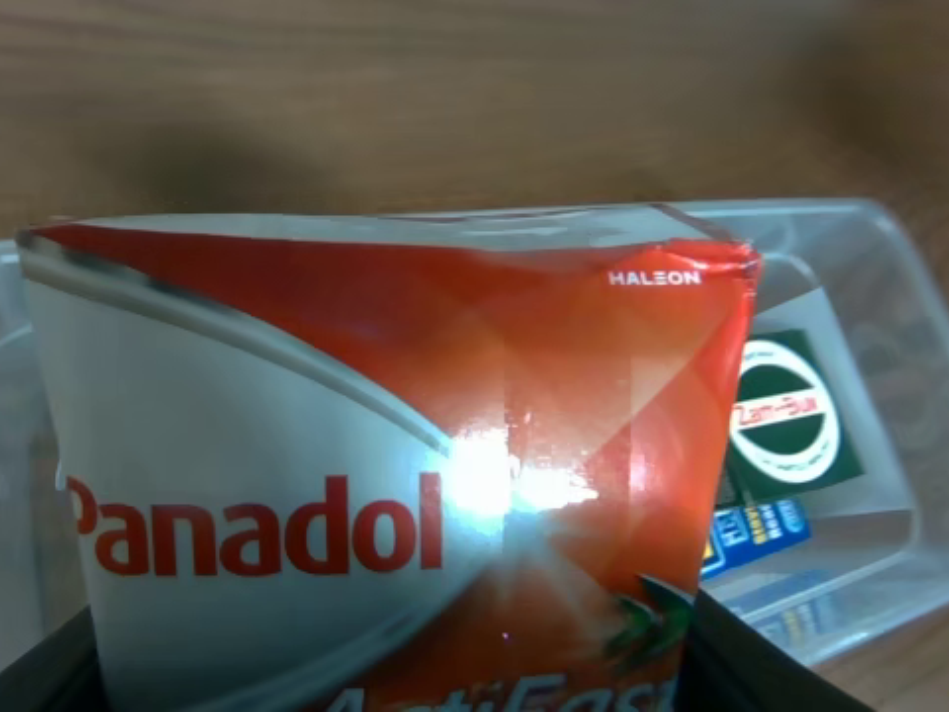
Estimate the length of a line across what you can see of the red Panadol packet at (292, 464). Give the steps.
Real size ~ 6.4 cm
Opposite edges: (62, 469), (720, 457)
Size in the image = sqrt((720 - 62)**2 + (469 - 457)**2) = 658 px
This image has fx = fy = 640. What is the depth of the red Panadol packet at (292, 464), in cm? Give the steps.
Distance from the camera = focal length * real size / size in the image = 640 * 6.4 / 658 = 6.2 cm
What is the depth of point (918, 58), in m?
0.498
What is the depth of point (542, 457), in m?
0.060
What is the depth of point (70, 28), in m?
0.268
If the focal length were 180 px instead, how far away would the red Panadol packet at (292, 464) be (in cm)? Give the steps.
Distance from the camera = focal length * real size / size in the image = 180 * 6.4 / 658 = 1.8 cm
